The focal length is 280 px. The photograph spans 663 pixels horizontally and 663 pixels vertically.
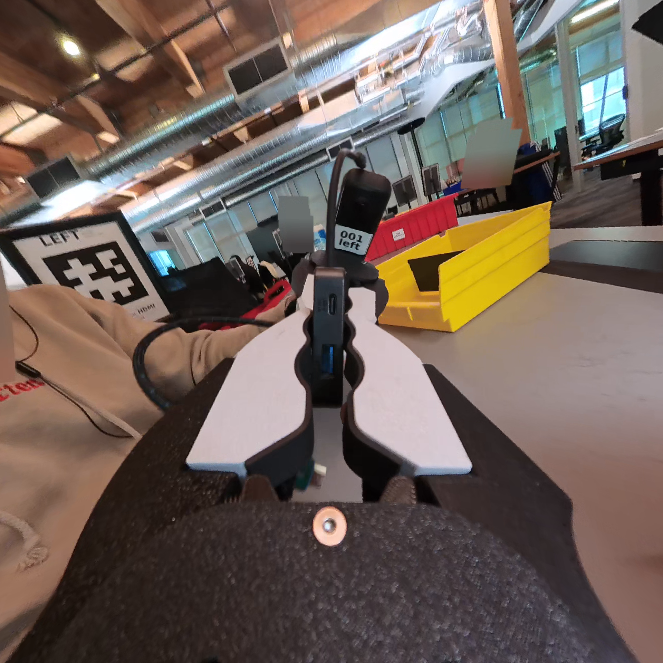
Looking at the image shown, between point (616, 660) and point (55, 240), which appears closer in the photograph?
point (616, 660)

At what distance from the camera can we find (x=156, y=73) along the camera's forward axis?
3.287 m

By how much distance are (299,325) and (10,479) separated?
31.6 centimetres

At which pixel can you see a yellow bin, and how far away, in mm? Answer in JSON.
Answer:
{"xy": [477, 272], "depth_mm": 398}

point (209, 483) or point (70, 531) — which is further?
point (70, 531)

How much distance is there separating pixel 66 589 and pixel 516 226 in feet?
1.758

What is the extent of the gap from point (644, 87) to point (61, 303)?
228.33 inches

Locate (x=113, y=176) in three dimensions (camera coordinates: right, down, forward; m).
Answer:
(-2.718, -1.933, 3.472)

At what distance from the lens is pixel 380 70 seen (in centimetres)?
462.9

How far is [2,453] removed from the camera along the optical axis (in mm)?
241

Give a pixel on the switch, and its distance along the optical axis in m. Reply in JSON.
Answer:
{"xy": [328, 333], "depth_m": 0.114}

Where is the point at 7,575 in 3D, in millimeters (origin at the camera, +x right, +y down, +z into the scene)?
(-245, 184, 210)

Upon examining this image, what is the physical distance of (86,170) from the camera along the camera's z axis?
3291 mm

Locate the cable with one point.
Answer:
[139,361]

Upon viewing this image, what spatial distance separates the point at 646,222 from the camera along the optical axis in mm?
1813

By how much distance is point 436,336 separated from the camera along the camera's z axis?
16.30 inches

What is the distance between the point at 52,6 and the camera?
2.283 metres

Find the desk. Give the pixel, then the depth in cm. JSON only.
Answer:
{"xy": [538, 358], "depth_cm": 28.2}

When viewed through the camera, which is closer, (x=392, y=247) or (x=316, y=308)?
(x=316, y=308)

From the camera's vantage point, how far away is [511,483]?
2.39 inches

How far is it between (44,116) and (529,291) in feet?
16.652
